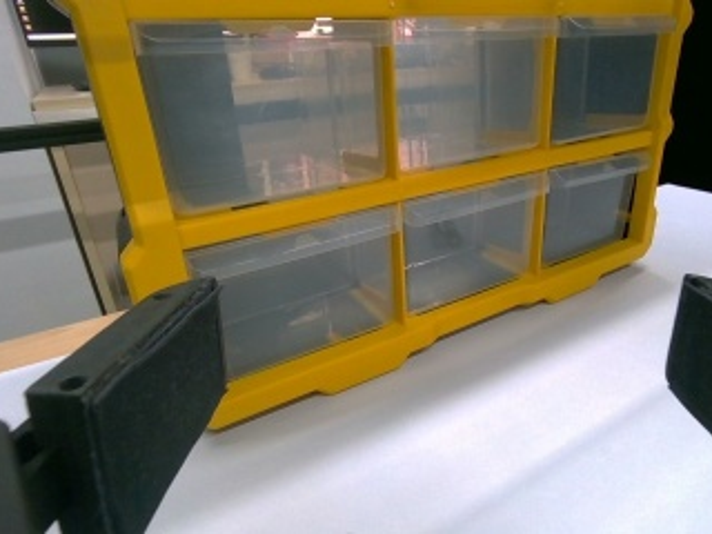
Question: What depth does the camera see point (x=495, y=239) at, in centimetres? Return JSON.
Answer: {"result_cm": 33.6}

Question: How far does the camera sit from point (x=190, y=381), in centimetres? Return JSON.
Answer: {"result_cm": 8.3}

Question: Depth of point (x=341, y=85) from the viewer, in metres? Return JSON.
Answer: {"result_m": 0.243}

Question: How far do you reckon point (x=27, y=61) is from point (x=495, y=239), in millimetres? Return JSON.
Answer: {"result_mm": 1346}

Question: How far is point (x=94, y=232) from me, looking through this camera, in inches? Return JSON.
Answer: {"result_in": 49.1}

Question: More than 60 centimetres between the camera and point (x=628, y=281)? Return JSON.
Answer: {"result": false}

